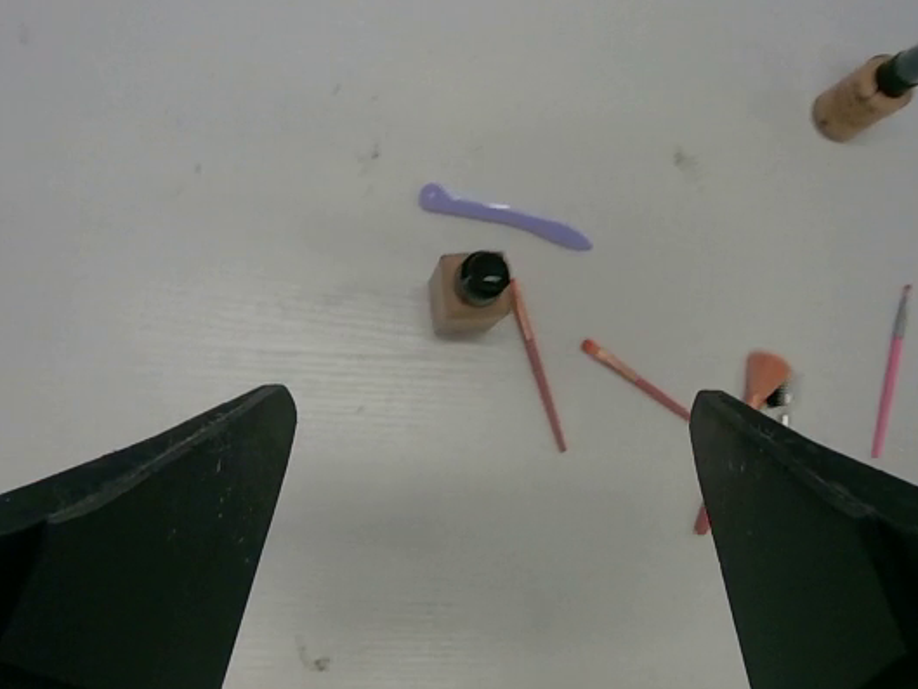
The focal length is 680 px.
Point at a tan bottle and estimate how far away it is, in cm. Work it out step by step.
Pixel: (877, 91)
Opposite edges: (871, 59), (901, 108)
Size in the image = sqrt((901 - 871)**2 + (108 - 59)**2) = 57 px
Physical size ~ 3.6 cm
Depth = focal length * physical size / size in the image = 680 * 3.6 / 57 = 42.9 cm
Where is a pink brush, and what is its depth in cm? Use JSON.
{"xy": [903, 304], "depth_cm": 45.0}
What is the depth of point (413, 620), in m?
0.354
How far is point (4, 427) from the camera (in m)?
0.325
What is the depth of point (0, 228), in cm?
33.8
